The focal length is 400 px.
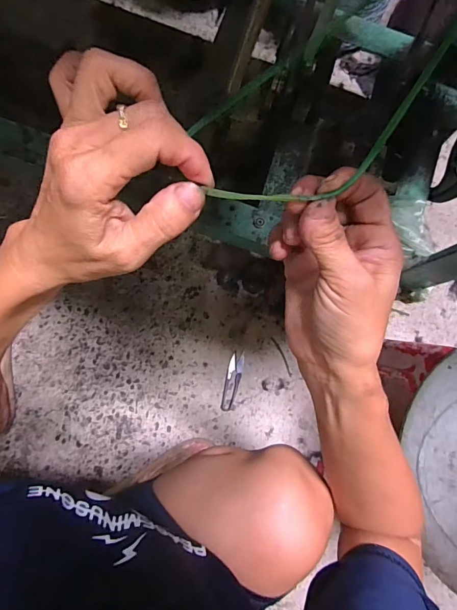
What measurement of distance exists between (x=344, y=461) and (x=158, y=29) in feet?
2.657

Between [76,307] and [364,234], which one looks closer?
[364,234]

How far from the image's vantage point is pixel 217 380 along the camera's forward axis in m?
0.687

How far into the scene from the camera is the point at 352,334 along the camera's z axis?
218mm

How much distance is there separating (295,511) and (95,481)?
17.24 inches

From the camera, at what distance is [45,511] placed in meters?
0.285

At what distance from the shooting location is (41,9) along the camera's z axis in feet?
2.456

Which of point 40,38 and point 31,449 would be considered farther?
point 40,38

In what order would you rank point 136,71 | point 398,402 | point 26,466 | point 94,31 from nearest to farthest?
point 136,71
point 398,402
point 26,466
point 94,31

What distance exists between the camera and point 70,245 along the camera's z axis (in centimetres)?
20.5

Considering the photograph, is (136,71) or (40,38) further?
(40,38)

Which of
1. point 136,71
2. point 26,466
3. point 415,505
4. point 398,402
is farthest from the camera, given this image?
point 26,466

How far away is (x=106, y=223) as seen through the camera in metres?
0.202

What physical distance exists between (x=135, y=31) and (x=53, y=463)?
78.6cm

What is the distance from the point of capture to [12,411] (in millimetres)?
641

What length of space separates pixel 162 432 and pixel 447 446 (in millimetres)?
425

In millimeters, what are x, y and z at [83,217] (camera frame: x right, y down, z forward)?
(-68, -41, 190)

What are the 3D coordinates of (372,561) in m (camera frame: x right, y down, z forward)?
(0.112, 0.200, 0.313)

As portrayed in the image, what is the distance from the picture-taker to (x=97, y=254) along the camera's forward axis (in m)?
0.204

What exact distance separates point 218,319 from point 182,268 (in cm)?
10.9

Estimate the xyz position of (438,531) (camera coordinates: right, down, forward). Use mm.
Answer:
(217, 233, 414)

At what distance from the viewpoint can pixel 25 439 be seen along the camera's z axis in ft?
2.121
